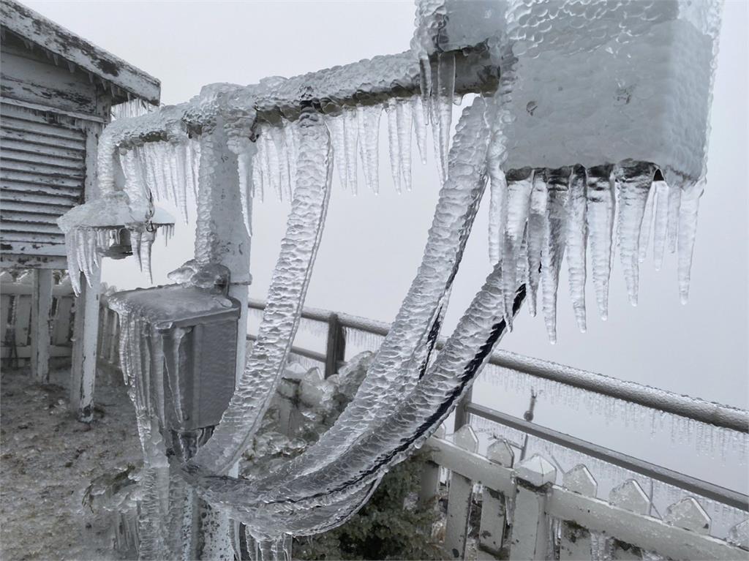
Figure out whether the ice-encrusted beam or the ice-covered support post at (x=235, y=259) is nearer the camera.
ice-encrusted beam
Work out how far the metal electrical box at (x=191, y=349) is from the camera's viewpoint. Give it in m.
1.85
Estimate how far the ice-covered support post at (x=235, y=259) lies from the metal electrical box at (x=191, y=349) in the physical scene. Give it in m.
0.39
